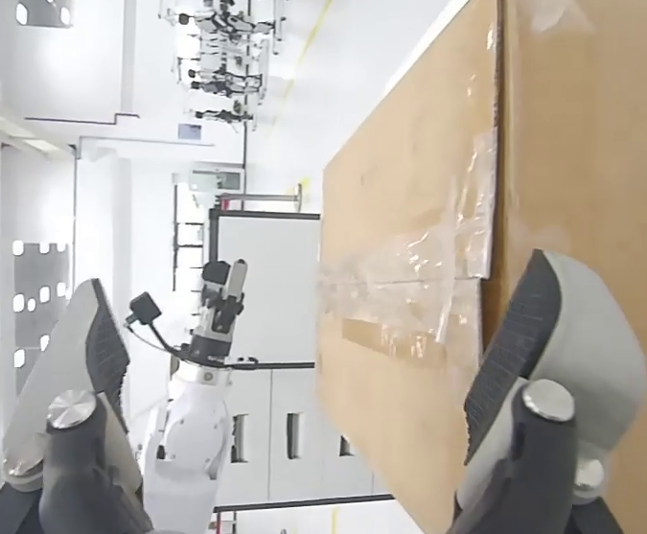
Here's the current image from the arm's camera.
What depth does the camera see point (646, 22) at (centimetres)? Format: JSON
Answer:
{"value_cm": 18.3}
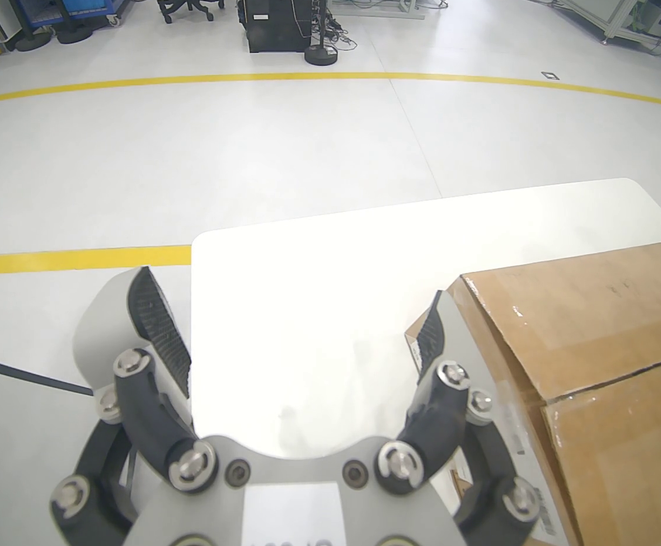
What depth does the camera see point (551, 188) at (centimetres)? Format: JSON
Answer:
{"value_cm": 59.9}
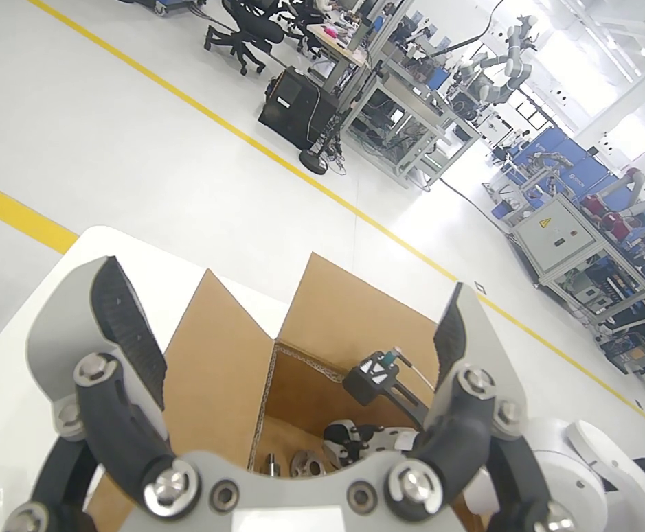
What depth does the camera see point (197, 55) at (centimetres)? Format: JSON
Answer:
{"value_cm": 263.8}
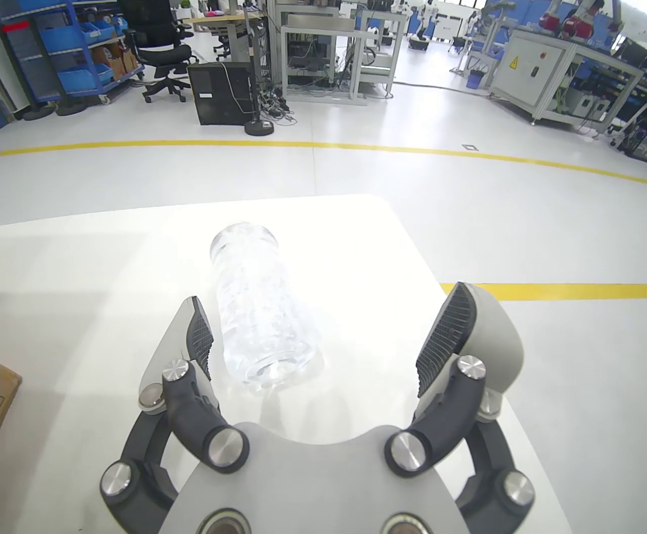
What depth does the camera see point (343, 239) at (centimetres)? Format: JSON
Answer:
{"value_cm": 31.7}
